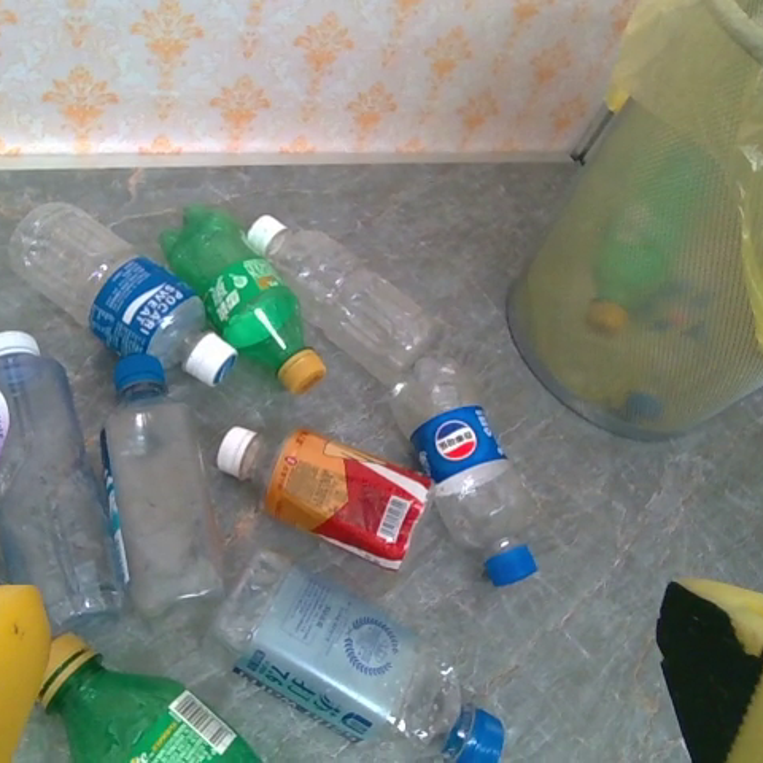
Is the list [the green bottle located at (250,305), the Pepsi bottle located at (484,501)] already sorted by image x from largest to smallest, with x growing rightward?
A) no
B) yes
A
If the gripper moved right, as seen from its wrist camera, would that carry it toward the green bottle located at (250,305)?
A) no
B) yes
A
Suppose the Pepsi bottle located at (484,501) stays put and the yellow cap located at (304,369) is blown away from it. Would the yellow cap located at (304,369) drift to the right in the photo?
A) yes
B) no
B
If a printer prints this photo starting from its top edge, which of the yellow cap located at (304,369) or the Pepsi bottle located at (484,501) gets printed first?
A) the Pepsi bottle
B) the yellow cap
B
